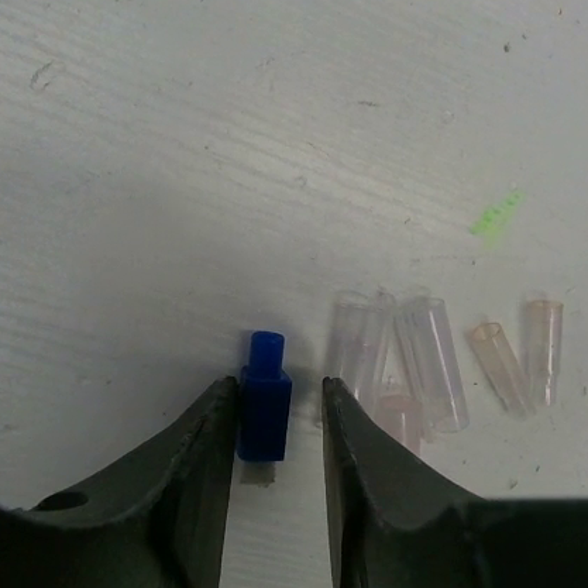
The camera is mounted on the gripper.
The short blue cap has a width of 0.5 inches.
The real-world distance between the short blue cap near (264, 411) and the white table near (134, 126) is approximately 3.1 inches.
